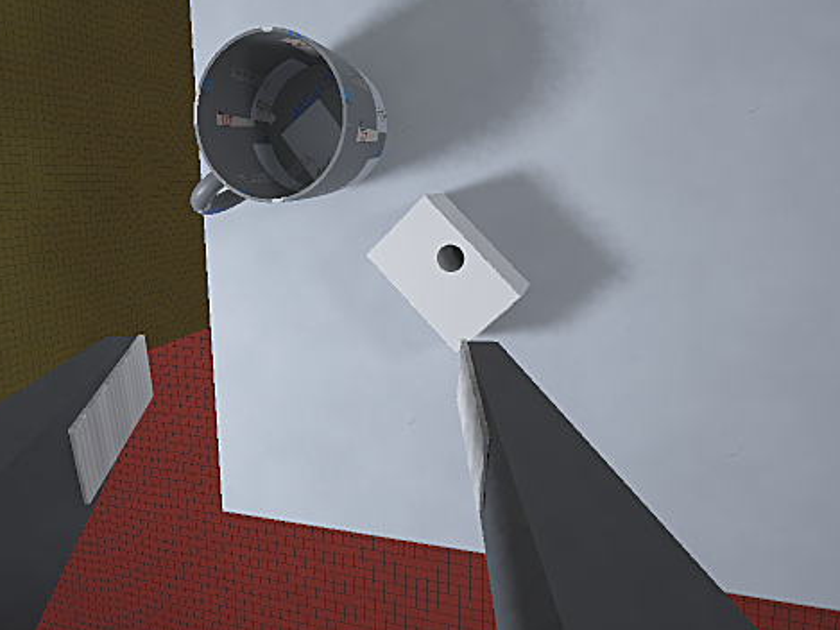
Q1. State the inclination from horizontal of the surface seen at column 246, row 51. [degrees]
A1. 89

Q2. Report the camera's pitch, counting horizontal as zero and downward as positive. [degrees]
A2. 71

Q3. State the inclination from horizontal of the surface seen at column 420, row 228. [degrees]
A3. 0

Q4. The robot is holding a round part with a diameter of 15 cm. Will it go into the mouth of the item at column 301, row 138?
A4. No.

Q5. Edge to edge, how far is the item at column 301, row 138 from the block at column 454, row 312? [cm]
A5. 3

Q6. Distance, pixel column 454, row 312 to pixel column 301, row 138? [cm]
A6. 13

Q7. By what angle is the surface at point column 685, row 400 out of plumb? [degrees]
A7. 90

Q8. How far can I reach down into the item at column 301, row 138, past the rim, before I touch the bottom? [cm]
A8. 6

